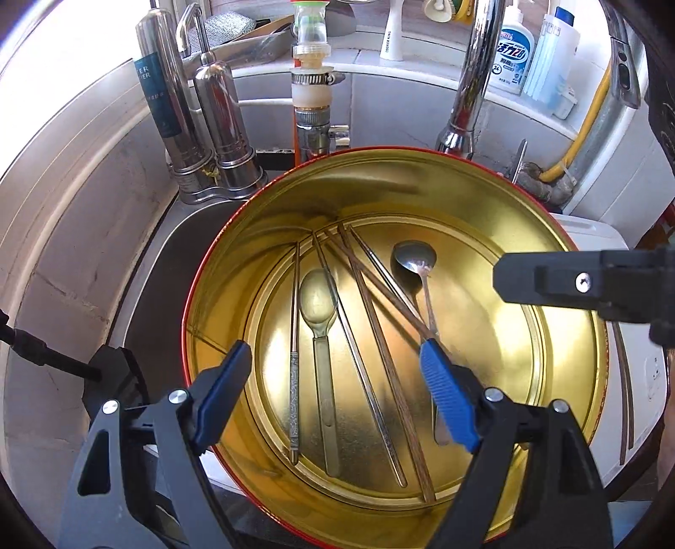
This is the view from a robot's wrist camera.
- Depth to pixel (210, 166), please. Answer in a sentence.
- Along the camera's viewing axis, pixel (210, 166) is 30.4 cm out.
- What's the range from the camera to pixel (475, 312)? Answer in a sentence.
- The distance from the camera to pixel (475, 312) is 20.0 cm.
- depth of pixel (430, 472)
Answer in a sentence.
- The z-distance from the camera to pixel (430, 472) is 13.5 cm.
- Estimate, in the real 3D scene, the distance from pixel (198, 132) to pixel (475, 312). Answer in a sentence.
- The Euclidean distance from pixel (198, 132) to pixel (475, 312) measures 38.2 cm.
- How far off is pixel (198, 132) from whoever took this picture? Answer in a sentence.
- Pixel (198, 132) appears at a camera distance of 27.0 cm.
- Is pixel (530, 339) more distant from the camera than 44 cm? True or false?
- False.
